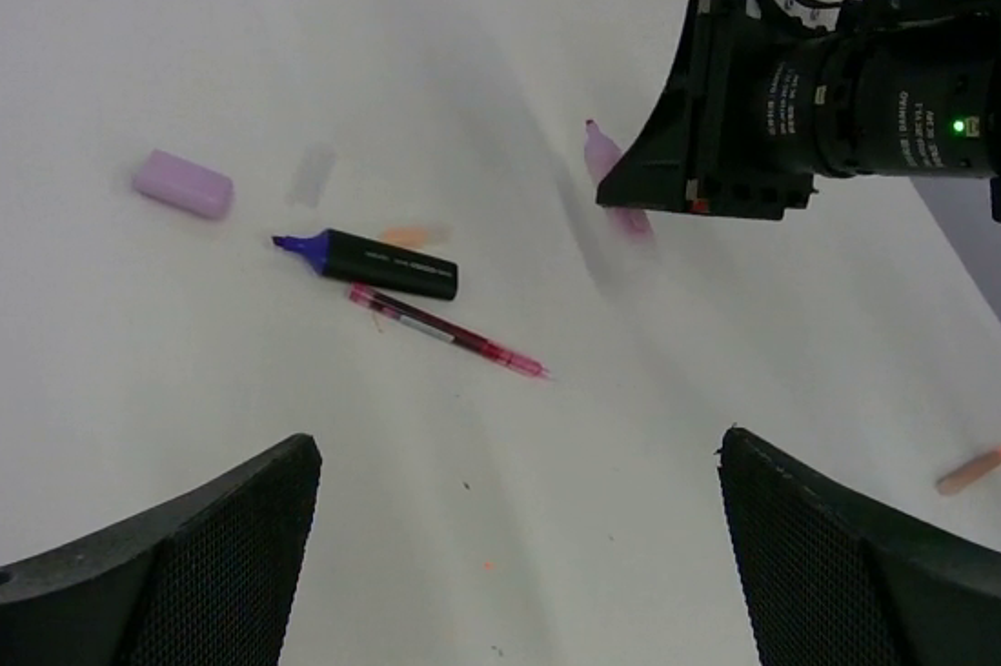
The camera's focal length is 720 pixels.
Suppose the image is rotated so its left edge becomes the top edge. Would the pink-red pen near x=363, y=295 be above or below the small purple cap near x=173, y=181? Below.
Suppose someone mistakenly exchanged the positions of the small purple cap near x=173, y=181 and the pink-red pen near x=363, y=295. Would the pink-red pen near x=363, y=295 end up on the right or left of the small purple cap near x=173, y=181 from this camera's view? Left.
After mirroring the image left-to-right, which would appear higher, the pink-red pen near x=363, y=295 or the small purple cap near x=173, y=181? The small purple cap.
